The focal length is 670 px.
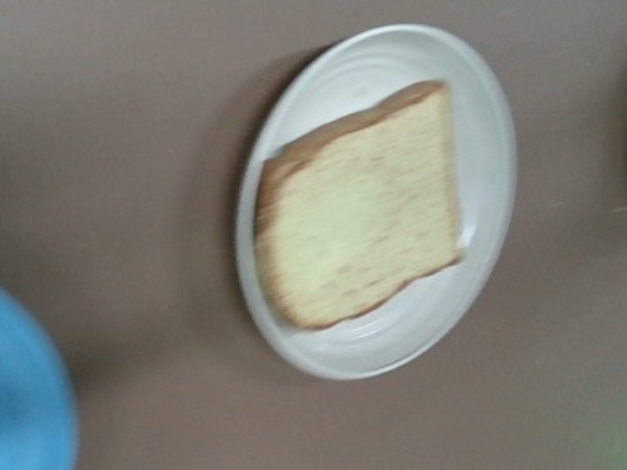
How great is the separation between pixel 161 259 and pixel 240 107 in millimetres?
87

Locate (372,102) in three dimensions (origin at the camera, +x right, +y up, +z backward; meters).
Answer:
(0.032, 0.074, -0.389)

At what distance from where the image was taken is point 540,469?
59.8 centimetres

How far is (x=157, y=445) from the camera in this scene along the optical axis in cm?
35.4

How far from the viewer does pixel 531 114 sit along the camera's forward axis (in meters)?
0.48

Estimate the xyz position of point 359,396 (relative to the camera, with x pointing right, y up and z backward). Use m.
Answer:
(0.030, -0.108, -0.442)

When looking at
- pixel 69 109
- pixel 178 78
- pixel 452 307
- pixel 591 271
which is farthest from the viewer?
pixel 591 271

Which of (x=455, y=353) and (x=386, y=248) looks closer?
(x=386, y=248)

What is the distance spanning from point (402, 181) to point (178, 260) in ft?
0.45

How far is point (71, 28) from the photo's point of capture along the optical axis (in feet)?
0.93

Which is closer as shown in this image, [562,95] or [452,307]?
[452,307]

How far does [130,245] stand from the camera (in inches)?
12.63

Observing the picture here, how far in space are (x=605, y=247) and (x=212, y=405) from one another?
1.196 ft

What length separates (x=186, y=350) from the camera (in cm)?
35.3

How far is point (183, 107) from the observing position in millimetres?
323

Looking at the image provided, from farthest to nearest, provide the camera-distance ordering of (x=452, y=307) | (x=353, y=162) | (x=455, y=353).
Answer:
(x=455, y=353)
(x=452, y=307)
(x=353, y=162)

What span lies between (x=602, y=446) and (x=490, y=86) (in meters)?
0.41

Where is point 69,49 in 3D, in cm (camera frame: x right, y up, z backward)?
(-10.5, 8.1, -28.5)

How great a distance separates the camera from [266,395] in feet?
1.29

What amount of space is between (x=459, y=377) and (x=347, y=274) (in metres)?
0.17

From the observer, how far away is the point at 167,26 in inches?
12.22

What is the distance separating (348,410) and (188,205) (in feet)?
0.62

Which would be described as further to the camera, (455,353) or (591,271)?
(591,271)
